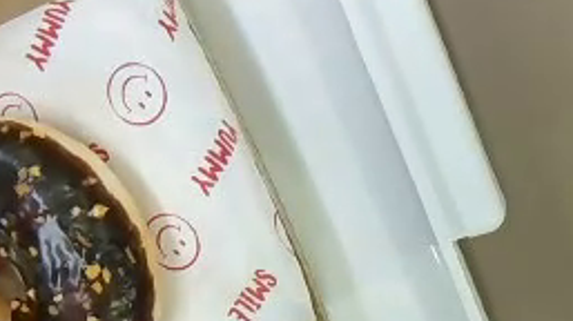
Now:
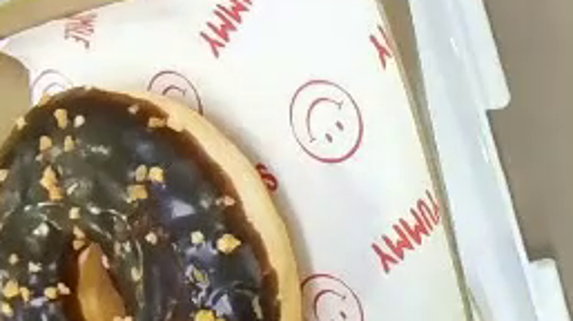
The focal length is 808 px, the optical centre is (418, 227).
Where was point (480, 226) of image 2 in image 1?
out of view
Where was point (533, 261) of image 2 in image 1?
out of view
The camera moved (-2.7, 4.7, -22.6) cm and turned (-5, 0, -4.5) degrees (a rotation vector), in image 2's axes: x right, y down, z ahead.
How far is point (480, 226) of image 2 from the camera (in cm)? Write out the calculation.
Same point in image 1: out of view, so can't triangulate
Depth by eye: about 47.7 cm
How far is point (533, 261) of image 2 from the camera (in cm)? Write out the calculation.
Same point in image 1: out of view, so can't triangulate
Depth by eye: about 47.2 cm
